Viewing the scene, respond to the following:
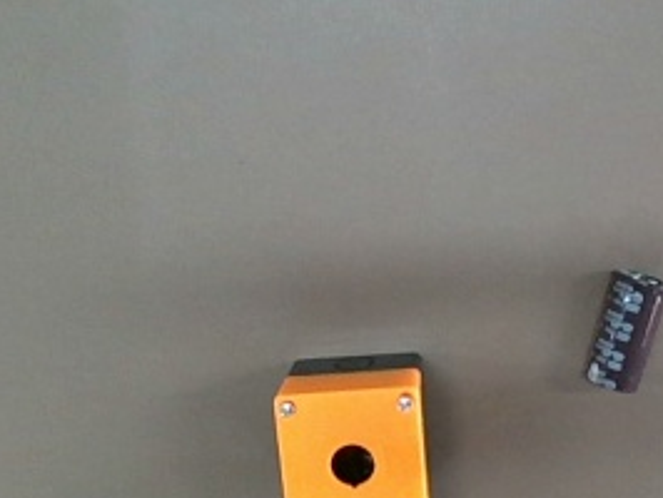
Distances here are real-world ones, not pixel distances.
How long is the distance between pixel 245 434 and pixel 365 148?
17.3cm

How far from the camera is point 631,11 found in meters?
0.478

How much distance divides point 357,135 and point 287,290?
91 millimetres

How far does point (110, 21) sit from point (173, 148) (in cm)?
7.0

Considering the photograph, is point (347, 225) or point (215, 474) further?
point (215, 474)

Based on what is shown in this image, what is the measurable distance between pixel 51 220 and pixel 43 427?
0.382ft

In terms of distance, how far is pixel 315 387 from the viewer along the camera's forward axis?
0.485 m

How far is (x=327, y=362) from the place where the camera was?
0.522 meters

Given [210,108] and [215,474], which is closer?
[210,108]

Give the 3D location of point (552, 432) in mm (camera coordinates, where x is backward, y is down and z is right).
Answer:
(-525, 102, 123)

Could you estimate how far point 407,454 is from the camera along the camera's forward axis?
18.61 inches

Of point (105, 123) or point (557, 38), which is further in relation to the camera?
point (105, 123)

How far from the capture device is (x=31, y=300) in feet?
1.784

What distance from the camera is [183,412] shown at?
1.793 ft

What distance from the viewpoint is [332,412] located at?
1.551 feet

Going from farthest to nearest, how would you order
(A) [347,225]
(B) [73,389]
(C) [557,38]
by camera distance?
(B) [73,389] > (A) [347,225] > (C) [557,38]

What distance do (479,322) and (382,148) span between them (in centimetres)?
10.7

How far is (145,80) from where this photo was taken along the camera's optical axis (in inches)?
20.25

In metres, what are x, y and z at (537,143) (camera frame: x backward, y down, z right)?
(-0.496, -0.055, 0.107)

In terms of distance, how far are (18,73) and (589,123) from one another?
293mm

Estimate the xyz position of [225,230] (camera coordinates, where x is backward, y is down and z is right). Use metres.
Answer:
(-0.524, -0.010, -0.054)

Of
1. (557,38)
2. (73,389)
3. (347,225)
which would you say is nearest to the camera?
(557,38)

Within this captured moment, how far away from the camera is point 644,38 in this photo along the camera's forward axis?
1.575 feet
